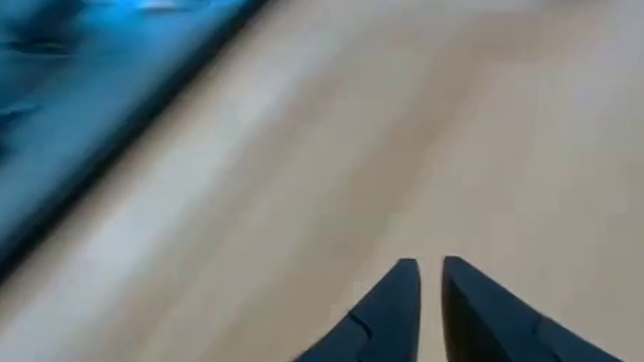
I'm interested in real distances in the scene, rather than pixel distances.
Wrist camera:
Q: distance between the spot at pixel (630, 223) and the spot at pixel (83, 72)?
It comes to 3120 mm.

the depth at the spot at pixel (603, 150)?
The camera is 219 mm from the spot at pixel (603, 150).

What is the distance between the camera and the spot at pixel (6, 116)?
I'd say 2776 mm.

